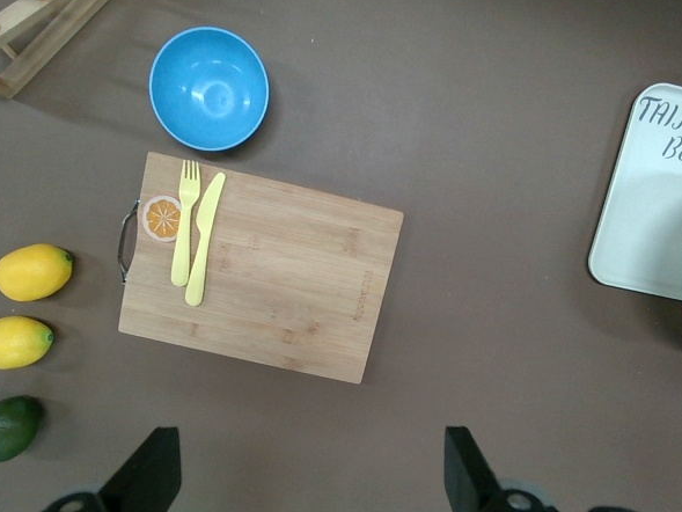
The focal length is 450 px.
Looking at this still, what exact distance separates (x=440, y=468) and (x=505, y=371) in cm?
17.1

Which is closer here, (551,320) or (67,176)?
(67,176)

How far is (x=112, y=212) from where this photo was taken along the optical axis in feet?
1.90

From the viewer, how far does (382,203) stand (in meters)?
0.59

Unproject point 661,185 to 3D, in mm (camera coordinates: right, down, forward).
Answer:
(428, -94, 595)

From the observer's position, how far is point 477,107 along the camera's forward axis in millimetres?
577

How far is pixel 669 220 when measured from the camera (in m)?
0.60

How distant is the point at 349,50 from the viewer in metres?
0.56

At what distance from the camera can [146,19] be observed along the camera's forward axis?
55.1 centimetres

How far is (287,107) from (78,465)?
0.57m

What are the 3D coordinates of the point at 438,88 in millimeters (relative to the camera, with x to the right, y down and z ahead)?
(124, -212, 572)

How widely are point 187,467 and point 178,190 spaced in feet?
1.27

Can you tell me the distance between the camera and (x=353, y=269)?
58.5 centimetres

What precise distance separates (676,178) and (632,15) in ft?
0.71

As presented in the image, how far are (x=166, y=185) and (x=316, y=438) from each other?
398 mm

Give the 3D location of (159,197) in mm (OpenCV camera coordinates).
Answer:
(-228, -73, 564)

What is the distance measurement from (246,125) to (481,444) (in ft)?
1.77

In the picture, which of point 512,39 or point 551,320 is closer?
point 512,39

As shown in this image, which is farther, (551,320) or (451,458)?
(551,320)

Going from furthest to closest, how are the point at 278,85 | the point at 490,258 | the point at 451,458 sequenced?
the point at 490,258
the point at 278,85
the point at 451,458

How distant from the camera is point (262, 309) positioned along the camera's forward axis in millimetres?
589

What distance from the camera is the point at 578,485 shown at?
648 millimetres

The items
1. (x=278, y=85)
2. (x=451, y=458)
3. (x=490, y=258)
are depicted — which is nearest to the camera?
(x=451, y=458)
